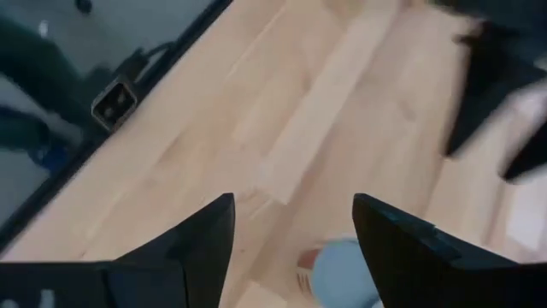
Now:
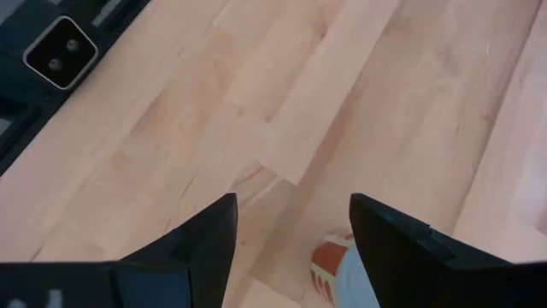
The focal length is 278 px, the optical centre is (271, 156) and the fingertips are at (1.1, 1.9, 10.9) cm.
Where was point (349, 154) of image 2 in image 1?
[327, 182]
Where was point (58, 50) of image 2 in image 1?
[112, 103]
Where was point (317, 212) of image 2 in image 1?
[302, 226]
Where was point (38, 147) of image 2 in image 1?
[88, 173]
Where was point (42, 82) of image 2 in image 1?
[98, 126]
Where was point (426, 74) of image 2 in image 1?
[390, 119]
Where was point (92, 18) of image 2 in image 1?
[134, 78]
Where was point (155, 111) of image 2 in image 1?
[177, 147]
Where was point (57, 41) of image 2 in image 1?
[112, 96]
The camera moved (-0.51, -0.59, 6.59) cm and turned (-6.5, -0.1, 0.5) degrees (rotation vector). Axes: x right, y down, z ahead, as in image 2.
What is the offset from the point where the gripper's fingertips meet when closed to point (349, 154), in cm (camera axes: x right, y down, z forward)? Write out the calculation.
Same point in image 1: (327, 182)
Lens distortion: small
Without the rotation = (327, 182) rotated by (6.5, 0.1, -0.5) degrees = (327, 150)
Disparity in x = 327 - 349 = -22 px
Pixels from centre = 327 - 271 = 56 px
Depth = (focal length * move right - pixels from centre * move ahead) / disparity = (278 * (-0.51) - 56 * 6.59) / (-22) = (-141.78 - 369.04) / (-22) = -510.82 / (-22) = 23.2 cm
Right of the camera = (x - centre x) * depth / focal length = (349 - 271) * 23.2 / 278 = 6.5 cm
Down from the camera = (y - centre y) * depth / focal length = (154 - 156) * 23.2 / 278 = -0.2 cm
Offset = (right, down, depth) - fingertips = (6.5, -0.2, 23.2) - (1.1, 1.9, 10.9) = (5.4, -2.1, 12.3) cm
Between the fingers? no
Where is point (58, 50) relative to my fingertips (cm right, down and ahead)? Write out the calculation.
Same point in image 1: (112, 103)
Lens distortion: small
Without the rotation = (112, 103) rotated by (6.5, 0.1, -0.5) degrees = (108, 71)
Disparity in x = 108 - 58 = 50 px
Pixels from centre = 108 - 271 = -163 px
Depth = (focal length * move right - pixels from centre * move ahead) / disparity = (278 * (-0.51) - (-163) * 6.59) / 50 = (-141.78 - (-1074.17)) / 50 = 932.39 / 50 = 18.6 cm
Right of the camera ~ -14.5 cm
Down from the camera ~ -7.1 cm
Offset = (right, down, depth) - fingertips = (-14.5, -7.1, 18.6) - (1.1, 1.9, 10.9) = (-15.6, -9.0, 7.7) cm
Between the fingers? no
